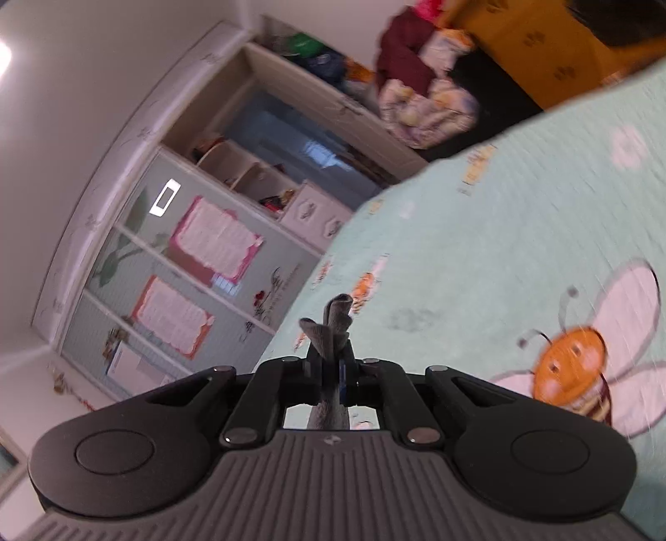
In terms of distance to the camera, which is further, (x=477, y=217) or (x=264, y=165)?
(x=264, y=165)

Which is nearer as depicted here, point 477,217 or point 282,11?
point 477,217

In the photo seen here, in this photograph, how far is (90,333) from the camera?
2019 millimetres

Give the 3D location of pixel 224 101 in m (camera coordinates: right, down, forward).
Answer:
(-1.080, -1.662, 2.540)

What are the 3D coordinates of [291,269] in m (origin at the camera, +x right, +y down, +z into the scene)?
(-0.335, -0.038, 2.307)

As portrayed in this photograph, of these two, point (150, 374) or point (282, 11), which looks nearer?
point (282, 11)

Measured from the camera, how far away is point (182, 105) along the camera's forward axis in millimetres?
2043

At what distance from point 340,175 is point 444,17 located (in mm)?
2609

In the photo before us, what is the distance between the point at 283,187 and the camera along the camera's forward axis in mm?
2573

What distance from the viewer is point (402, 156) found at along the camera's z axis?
2.46 metres

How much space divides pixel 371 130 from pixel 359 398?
2.59m

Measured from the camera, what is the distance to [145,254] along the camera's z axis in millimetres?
2107

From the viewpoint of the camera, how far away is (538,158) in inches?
12.13

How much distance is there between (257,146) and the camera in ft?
9.98

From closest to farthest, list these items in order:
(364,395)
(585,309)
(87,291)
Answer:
(364,395), (585,309), (87,291)

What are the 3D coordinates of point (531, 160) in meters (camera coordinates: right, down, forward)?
(0.249, -0.145, 0.323)

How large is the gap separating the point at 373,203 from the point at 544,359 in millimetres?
961

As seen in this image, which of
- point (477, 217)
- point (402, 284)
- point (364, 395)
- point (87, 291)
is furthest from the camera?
point (87, 291)

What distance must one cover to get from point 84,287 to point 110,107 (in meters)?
1.49

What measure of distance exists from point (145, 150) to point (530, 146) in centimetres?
257.9

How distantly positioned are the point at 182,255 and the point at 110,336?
0.98 m

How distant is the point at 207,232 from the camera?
85.86 inches

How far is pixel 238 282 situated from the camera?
2.25m
